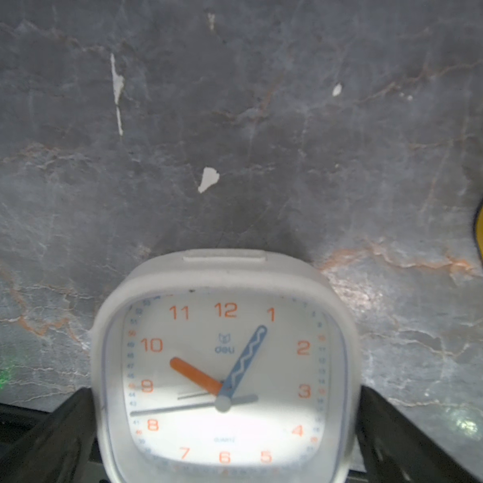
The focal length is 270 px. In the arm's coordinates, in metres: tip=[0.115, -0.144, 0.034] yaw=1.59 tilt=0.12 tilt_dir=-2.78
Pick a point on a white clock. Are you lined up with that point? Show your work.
White clock: at (225, 368)
Where the gripper would land: (225, 397)
Error right in the picture ≈ 0.000 m
Error up in the picture ≈ 0.011 m
Picture right, in the arm's axes = (cos(yaw), sin(yaw)) = (cos(1.59), sin(1.59)) = (-0.019, 1.000)
Picture up, in the arm's axes = (-sin(yaw), cos(yaw)) = (-1.000, -0.019)
Move = error right * picture right + error up * picture up = 0.000 * (-0.019, 1.000) + 0.011 * (-1.000, -0.019) = (-0.011, 0.000) m
Goal = tip + move = (0.115, -0.144) + (-0.011, 0.000) = (0.104, -0.144) m
Length of the move = sqrt((-0.011)^2 + 0.000^2) = 0.011 m
Lined up (within 0.02 m)? 0.011 < 0.02, so yes
